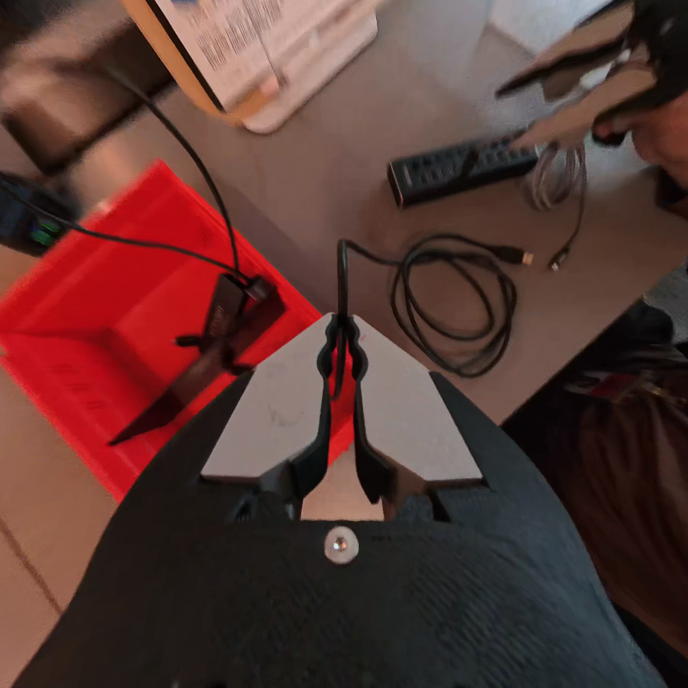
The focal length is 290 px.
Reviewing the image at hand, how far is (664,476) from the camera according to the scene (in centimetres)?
32.2

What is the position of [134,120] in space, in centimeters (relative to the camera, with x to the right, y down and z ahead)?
(-26.9, -28.7, 37.0)

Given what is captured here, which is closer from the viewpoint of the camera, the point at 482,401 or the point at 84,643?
the point at 84,643

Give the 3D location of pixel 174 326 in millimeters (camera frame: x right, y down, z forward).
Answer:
(-199, -21, 340)

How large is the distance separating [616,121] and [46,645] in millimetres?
484

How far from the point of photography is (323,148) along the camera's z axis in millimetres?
363

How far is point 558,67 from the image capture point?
267 mm

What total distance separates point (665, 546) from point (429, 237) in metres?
0.418

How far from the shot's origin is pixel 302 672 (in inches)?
1.48

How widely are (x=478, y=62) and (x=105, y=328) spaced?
56.5 centimetres

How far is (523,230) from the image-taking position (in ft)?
1.139

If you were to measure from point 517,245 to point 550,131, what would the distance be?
0.114 meters

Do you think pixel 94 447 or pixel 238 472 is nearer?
pixel 238 472

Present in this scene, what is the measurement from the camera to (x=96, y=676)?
3.7cm

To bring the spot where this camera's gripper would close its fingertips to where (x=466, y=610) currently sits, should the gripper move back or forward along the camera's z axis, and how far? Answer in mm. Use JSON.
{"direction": "back", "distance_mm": 109}

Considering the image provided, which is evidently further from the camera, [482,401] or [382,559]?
[482,401]

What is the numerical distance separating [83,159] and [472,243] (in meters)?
0.496

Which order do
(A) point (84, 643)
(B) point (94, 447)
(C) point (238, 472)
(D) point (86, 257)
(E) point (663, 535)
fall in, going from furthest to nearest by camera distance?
(E) point (663, 535)
(D) point (86, 257)
(B) point (94, 447)
(C) point (238, 472)
(A) point (84, 643)

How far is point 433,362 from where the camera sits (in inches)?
13.12

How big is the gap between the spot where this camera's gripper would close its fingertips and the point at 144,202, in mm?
241

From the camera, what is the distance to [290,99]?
36.6cm

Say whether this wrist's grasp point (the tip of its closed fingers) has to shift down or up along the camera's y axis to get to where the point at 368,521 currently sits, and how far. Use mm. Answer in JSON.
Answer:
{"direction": "down", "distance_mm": 48}

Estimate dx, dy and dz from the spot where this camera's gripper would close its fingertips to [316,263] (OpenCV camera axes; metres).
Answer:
(-0.032, -0.082, 0.195)

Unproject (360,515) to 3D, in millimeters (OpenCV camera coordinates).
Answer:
(18, 188, 316)

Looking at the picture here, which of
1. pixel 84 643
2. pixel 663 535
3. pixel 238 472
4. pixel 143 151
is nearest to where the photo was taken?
pixel 84 643

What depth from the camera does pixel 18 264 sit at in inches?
13.88

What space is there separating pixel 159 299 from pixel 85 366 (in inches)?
3.99
